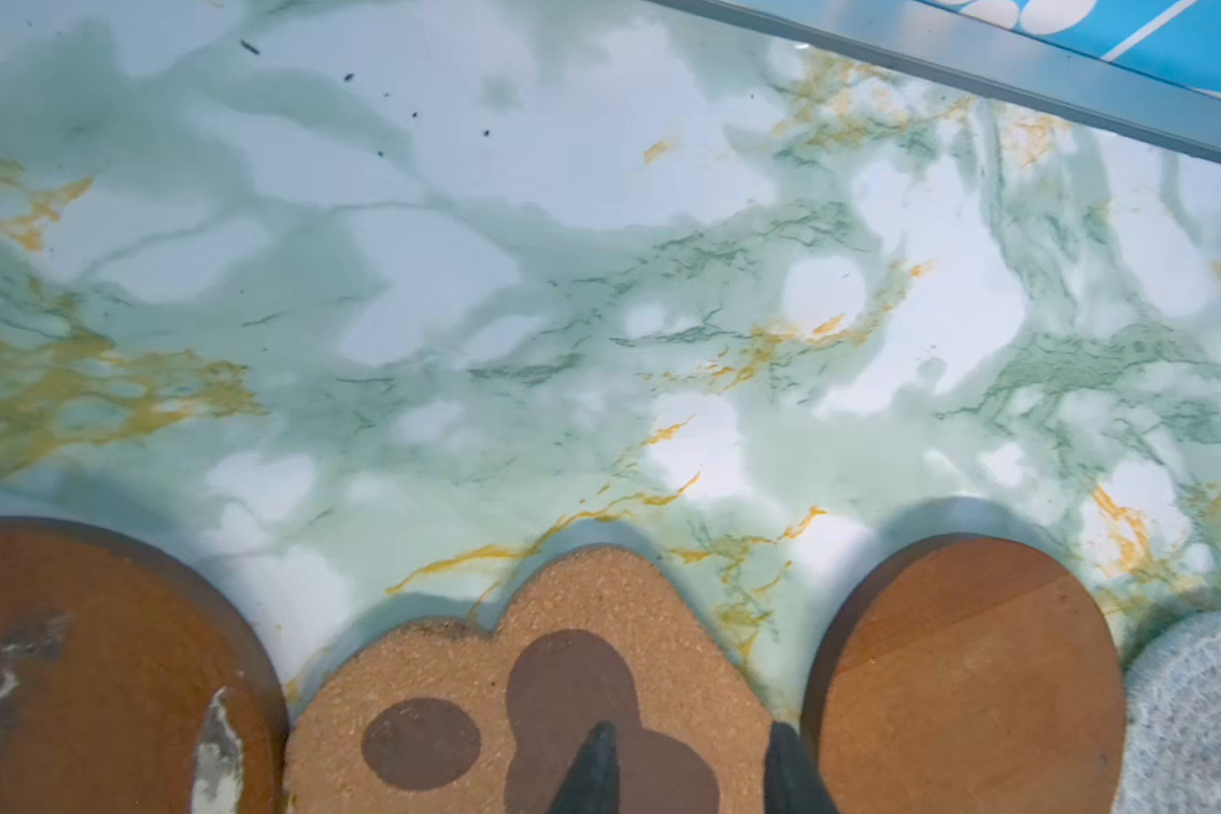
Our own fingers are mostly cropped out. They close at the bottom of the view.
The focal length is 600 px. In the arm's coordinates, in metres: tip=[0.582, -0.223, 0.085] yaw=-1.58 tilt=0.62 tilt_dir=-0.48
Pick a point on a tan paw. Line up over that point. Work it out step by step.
Tan paw: at (445, 682)
Going straight down, the gripper lands at: (604, 646)
Gap right in the image ~ -0.039 m
Gap up in the image ~ -0.005 m
Image right, in the arm's axes = (cos(yaw), sin(yaw)) = (cos(-1.58), sin(-1.58)) = (-0.009, -1.000)
Image up, in the arm's axes = (-sin(yaw), cos(yaw)) = (1.000, -0.009)
Move = gap right * image right + gap up * image up = -0.039 * (-0.009, -1.000) + (-0.005) * (1.000, -0.009) = (-0.005, 0.039) m
Goal = tip + move = (0.582, -0.223) + (-0.005, 0.039) = (0.577, -0.184) m
Distance to move = sqrt((-0.005)**2 + 0.039**2) = 0.039 m
Lined up before the move (within 0.02 m)? 0.039 >= 0.02, so no
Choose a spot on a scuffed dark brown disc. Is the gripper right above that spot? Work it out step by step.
Scuffed dark brown disc: at (9, 747)
Going straight down, the gripper lands at: (604, 646)
Gap right in the image ~ -0.119 m
Gap up in the image ~ -0.008 m
Image right, in the arm's axes = (cos(yaw), sin(yaw)) = (cos(-1.58), sin(-1.58)) = (-0.009, -1.000)
Image up, in the arm's axes = (-sin(yaw), cos(yaw)) = (1.000, -0.009)
Move = gap right * image right + gap up * image up = -0.119 * (-0.009, -1.000) + (-0.008) * (1.000, -0.009) = (-0.007, 0.119) m
Goal = tip + move = (0.582, -0.223) + (-0.007, 0.119) = (0.575, -0.104) m
Distance to move = sqrt((-0.007)**2 + 0.119**2) = 0.119 m
Lined up (within 0.02 m)? 0.119 >= 0.02, so no
